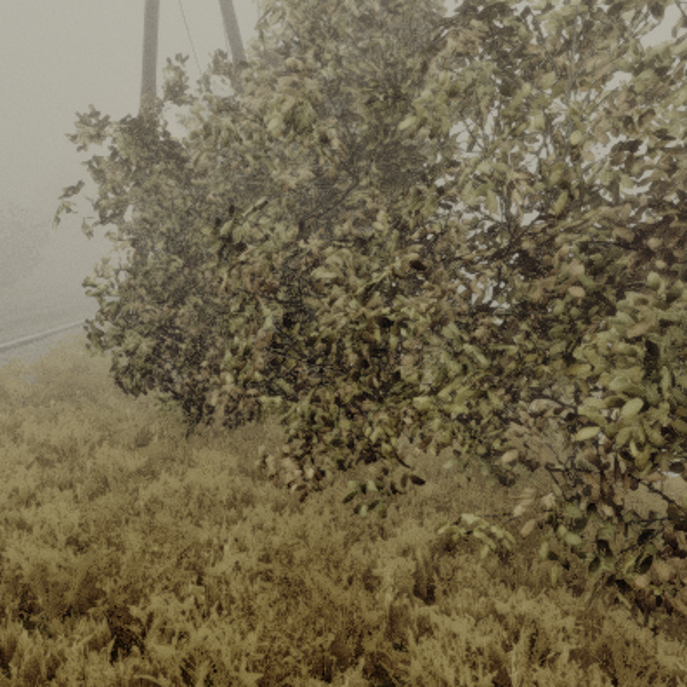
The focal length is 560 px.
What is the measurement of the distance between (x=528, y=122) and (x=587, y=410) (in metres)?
2.04

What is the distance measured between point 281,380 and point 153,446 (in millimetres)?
1834

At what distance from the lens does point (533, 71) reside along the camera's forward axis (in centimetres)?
419

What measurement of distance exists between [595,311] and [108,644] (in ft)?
14.6

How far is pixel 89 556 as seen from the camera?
377 centimetres

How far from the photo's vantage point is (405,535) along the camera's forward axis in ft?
16.1

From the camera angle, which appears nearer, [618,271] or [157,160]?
[618,271]

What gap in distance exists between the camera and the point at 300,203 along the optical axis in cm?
739

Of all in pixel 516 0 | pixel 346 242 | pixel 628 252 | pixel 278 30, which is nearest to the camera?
pixel 516 0

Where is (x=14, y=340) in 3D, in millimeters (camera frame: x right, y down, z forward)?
(-9779, -64, 15610)

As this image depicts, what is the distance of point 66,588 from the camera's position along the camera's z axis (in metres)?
3.95

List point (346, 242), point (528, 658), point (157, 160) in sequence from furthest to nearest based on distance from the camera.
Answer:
1. point (157, 160)
2. point (346, 242)
3. point (528, 658)

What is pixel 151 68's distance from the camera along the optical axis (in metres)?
9.85

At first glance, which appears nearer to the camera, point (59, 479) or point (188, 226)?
point (59, 479)

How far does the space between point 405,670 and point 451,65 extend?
5.25 metres

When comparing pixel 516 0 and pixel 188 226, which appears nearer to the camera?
pixel 516 0

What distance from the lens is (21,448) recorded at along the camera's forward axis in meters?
6.21

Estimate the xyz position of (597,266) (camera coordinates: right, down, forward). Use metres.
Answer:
(1.70, -0.51, 4.01)

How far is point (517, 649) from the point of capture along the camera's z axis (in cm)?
370

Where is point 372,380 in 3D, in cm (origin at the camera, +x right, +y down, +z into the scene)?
(19, 29, 413)

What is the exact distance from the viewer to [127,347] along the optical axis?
6.92m

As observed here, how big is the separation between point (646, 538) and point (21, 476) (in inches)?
217
